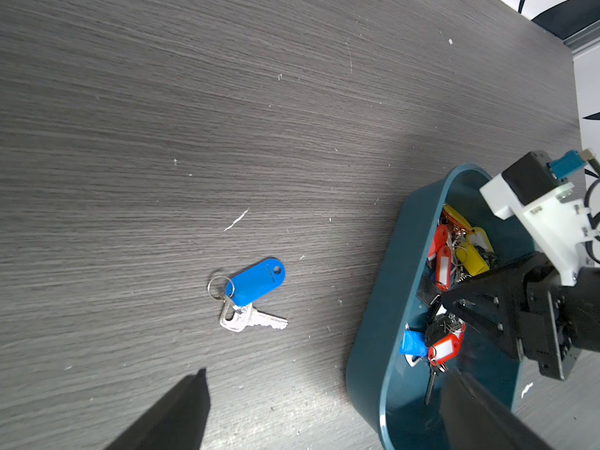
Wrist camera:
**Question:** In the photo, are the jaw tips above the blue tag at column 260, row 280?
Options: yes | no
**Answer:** no

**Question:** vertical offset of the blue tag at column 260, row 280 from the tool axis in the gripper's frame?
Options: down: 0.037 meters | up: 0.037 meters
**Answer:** down: 0.037 meters

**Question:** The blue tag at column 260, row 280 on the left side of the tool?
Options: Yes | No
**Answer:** Yes

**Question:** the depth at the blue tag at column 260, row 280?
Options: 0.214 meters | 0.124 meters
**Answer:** 0.214 meters

